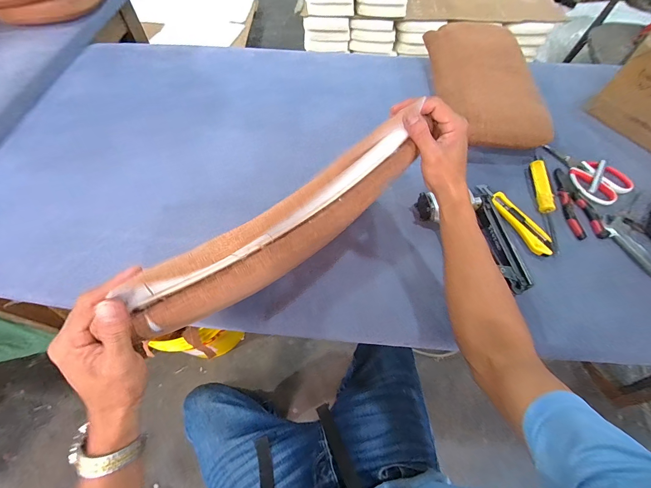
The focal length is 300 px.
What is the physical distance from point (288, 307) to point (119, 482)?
0.885 feet

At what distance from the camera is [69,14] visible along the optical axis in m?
0.789

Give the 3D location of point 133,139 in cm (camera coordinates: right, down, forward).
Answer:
(-42.7, -23.2, 67.2)

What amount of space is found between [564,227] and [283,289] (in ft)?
1.619

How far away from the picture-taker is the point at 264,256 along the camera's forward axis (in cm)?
30.4

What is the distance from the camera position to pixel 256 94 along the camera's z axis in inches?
28.48

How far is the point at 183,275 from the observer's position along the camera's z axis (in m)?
0.253

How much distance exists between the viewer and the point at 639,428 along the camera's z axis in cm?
99.9

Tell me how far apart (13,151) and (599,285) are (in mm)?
1115

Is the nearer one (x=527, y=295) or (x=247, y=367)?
(x=527, y=295)

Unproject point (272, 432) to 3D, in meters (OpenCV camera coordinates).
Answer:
(-0.103, 0.367, 0.586)

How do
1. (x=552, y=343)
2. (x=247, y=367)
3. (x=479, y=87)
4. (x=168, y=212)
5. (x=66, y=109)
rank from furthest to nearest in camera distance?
(x=247, y=367)
(x=66, y=109)
(x=479, y=87)
(x=168, y=212)
(x=552, y=343)

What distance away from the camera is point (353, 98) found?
67.7 cm

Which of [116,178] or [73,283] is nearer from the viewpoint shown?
[73,283]

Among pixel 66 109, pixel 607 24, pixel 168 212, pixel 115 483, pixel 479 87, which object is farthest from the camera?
pixel 607 24

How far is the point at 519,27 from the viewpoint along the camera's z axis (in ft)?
4.337

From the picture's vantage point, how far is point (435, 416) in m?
1.054

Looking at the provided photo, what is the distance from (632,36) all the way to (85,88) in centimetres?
201.2

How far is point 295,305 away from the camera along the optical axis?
19.07 inches

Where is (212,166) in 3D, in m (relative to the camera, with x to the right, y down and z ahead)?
(-0.232, -0.159, 0.622)

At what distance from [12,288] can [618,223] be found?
3.286ft

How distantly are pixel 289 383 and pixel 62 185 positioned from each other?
2.881 ft

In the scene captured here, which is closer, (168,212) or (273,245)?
(273,245)
